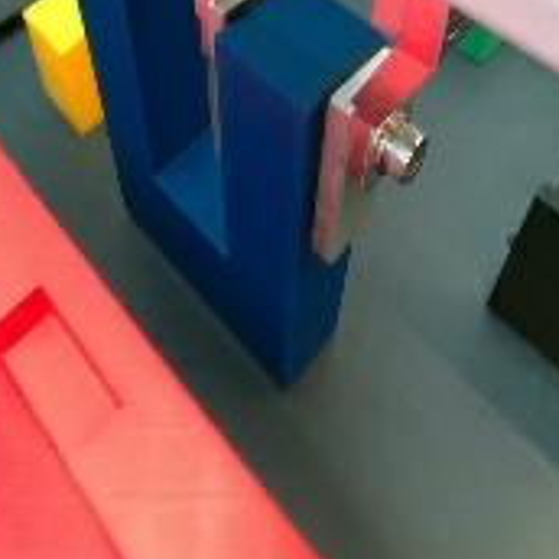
Query: How much more distant from the viewpoint is the board located at (14, 485) than the spot at (287, 196) in millimeters? Number only.
Result: 26
Query: Report the depth value at the spot at (401, 381). Use millimeters. Number only.
Result: 194
Query: Guess how far the spot at (212, 255) is from the lens. Use millimeters. Number only.
Result: 190
